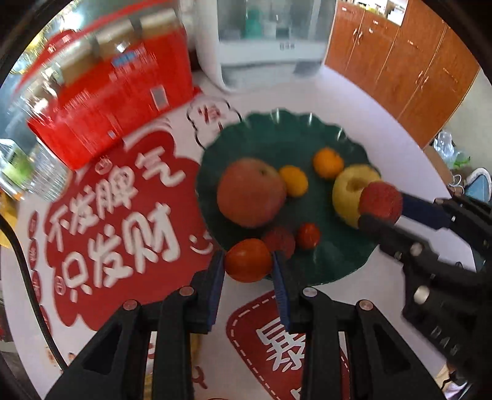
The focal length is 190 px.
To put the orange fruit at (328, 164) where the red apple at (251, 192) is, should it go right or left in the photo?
Left.

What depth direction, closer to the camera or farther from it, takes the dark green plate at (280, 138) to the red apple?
Closer.

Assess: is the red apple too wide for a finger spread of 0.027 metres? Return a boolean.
True

